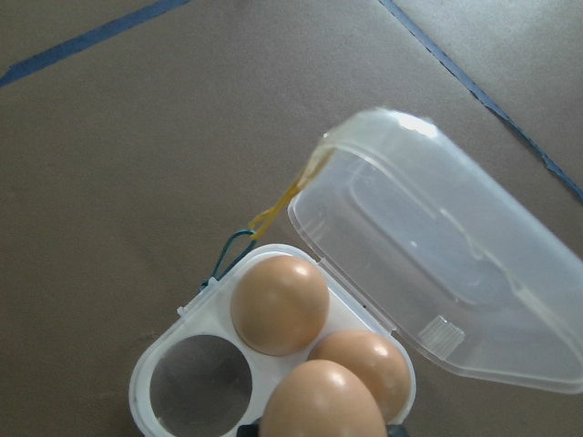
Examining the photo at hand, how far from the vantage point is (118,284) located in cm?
21.6

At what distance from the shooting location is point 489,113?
322 mm

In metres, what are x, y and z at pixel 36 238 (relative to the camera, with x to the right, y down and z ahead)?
(-0.129, 0.009, 0.214)

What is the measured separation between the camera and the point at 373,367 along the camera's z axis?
176 millimetres

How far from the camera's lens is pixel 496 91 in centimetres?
33.2

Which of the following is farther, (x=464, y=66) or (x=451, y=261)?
(x=464, y=66)

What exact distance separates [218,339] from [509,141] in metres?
0.256

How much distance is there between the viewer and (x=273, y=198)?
0.254 meters

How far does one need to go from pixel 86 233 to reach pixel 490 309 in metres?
0.198

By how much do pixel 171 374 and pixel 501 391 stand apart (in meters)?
0.186

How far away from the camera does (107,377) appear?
0.200 m

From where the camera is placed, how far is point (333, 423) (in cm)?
12.7

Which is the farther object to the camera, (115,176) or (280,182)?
(280,182)

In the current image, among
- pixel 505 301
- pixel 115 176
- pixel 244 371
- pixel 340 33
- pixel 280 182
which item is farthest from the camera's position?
pixel 340 33

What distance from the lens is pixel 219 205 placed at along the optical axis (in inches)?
9.60

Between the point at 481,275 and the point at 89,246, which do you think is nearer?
the point at 481,275

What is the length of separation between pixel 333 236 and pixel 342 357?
5.8cm

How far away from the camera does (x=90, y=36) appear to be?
26.2 centimetres

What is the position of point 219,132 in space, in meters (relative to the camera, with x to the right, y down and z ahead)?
(-0.044, -0.054, 0.261)

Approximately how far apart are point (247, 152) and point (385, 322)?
0.129 meters

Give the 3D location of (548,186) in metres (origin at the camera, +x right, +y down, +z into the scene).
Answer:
(0.189, -0.026, 0.310)

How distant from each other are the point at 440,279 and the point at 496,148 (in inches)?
6.30

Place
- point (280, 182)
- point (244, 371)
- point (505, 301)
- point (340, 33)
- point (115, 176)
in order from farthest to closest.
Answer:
1. point (340, 33)
2. point (280, 182)
3. point (115, 176)
4. point (244, 371)
5. point (505, 301)
